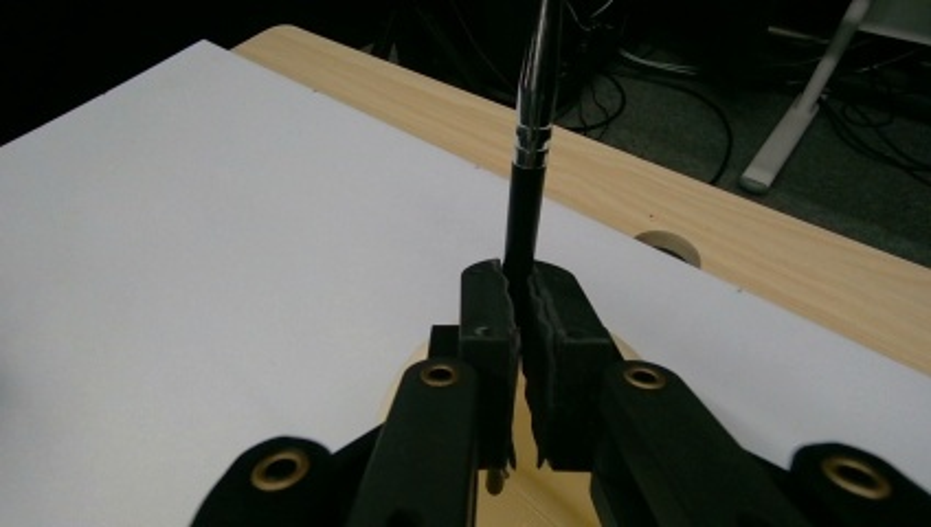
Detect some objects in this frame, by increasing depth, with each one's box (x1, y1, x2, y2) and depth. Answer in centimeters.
1. black cable: [819, 99, 931, 184], 127.7 cm
2. white metal furniture leg: [740, 0, 872, 193], 133.7 cm
3. black cable: [841, 64, 896, 130], 148.6 cm

